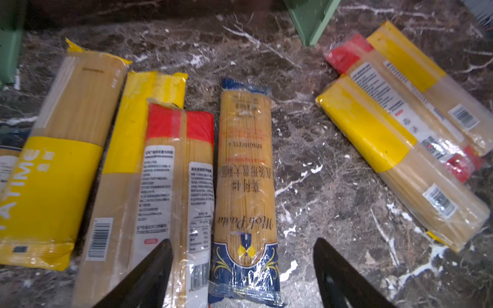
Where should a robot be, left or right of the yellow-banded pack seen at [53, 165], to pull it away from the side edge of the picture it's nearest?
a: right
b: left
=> a
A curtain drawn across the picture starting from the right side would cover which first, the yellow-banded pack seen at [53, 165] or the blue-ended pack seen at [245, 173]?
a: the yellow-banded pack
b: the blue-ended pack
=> b
